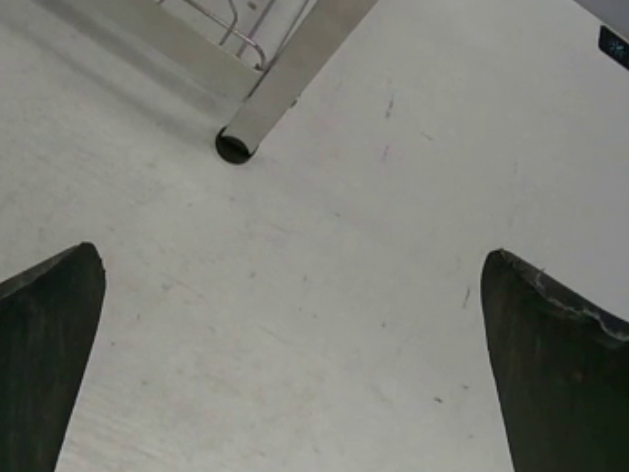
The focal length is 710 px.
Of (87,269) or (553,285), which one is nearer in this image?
(553,285)

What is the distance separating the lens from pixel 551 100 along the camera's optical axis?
1.822 ft

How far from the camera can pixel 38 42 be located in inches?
14.86

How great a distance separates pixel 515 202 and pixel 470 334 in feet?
0.367

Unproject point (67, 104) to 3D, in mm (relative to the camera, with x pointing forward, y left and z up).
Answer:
(372, 131, 70)

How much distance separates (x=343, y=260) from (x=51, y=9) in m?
0.216

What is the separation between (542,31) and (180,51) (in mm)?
354

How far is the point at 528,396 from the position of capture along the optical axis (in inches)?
4.74

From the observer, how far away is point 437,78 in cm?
50.5

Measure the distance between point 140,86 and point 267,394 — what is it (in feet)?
0.599

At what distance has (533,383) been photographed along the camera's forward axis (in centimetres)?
11.7

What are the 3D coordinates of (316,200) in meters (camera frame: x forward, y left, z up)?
(0.421, -0.001, 0.021)

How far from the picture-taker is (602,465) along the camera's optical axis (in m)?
0.089

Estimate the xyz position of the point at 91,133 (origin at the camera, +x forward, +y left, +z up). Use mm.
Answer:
(373, 118, 54)

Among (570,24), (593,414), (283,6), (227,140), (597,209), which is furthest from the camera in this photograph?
(570,24)

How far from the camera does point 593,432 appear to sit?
3.64 inches

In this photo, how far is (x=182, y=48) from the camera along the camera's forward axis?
0.353 metres

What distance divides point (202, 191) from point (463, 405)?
193 mm

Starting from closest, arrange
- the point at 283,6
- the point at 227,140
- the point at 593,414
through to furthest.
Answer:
1. the point at 593,414
2. the point at 227,140
3. the point at 283,6

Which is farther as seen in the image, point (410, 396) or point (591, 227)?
point (591, 227)

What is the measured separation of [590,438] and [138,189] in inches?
12.28

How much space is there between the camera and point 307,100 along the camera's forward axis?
44.5cm

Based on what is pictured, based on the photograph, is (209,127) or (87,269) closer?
(87,269)
